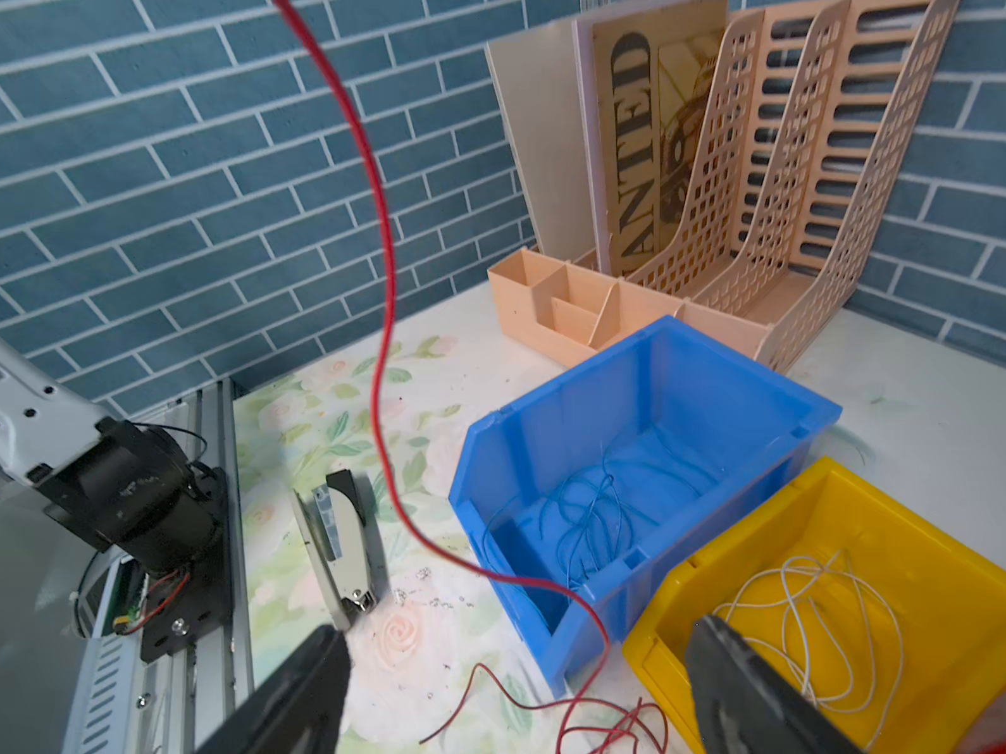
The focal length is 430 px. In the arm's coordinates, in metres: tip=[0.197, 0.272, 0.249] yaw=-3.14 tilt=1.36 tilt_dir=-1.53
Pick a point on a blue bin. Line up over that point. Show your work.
Blue bin: at (629, 460)
Spot straight below the gripper: below the picture
Gap right in the picture ≈ 0.079 m
Gap up in the picture ≈ 0.243 m
Picture right, in the arm's axes = (cos(yaw), sin(yaw)) = (cos(-3.14), sin(-3.14)) = (-1.000, -0.002)
Picture up, in the arm's axes = (-sin(yaw), cos(yaw)) = (0.002, -1.000)
Move = gap right × picture right + gap up × picture up = 0.079 × (-1.000, -0.002) + 0.243 × (0.002, -1.000) = (-0.079, -0.243) m
Target = tip + move = (0.197, 0.272) + (-0.079, -0.243) = (0.118, 0.029) m
Distance to move = √((-0.079)² + (-0.243)²) = 0.256 m
Lined up to begin with (within 0.02 m)? 0.256 ≥ 0.02, so no
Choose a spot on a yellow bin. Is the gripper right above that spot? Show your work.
Yellow bin: at (975, 620)
Spot straight below the gripper: below the picture
Gap right in the picture ≈ 0.237 m
Gap up in the picture ≈ 0.074 m
Picture right, in the arm's axes = (cos(yaw), sin(yaw)) = (cos(-3.14), sin(-3.14)) = (-1.000, -0.002)
Picture up, in the arm's axes = (-sin(yaw), cos(yaw)) = (0.002, -1.000)
Move = gap right × picture right + gap up × picture up = 0.237 × (-1.000, -0.002) + 0.074 × (0.002, -1.000) = (-0.237, -0.074) m
Target = tip + move = (0.197, 0.272) + (-0.237, -0.074) = (-0.040, 0.198) m
Distance to move = √((-0.237)² + (-0.074)²) = 0.248 m
Lined up (within 0.02 m)? 0.248 ≥ 0.02, so no
